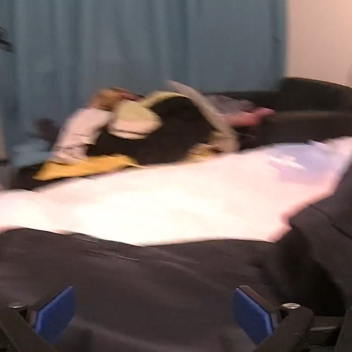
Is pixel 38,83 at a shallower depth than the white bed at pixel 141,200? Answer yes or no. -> No.
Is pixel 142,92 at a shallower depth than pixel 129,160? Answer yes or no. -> No.
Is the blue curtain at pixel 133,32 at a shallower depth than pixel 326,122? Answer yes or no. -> No.
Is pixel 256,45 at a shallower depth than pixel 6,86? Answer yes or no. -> No.
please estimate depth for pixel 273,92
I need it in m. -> Roughly 1.84 metres.
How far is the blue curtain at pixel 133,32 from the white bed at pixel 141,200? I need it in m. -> Roughly 1.22 metres.
